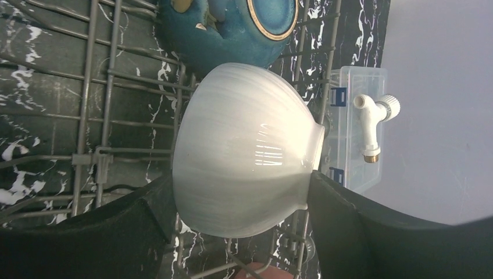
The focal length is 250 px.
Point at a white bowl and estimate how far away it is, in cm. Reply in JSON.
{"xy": [250, 139], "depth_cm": 12.4}
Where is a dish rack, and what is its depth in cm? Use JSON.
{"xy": [103, 152], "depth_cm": 19.5}
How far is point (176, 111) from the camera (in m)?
0.23
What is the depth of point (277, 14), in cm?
19.6
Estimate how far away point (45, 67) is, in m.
0.17
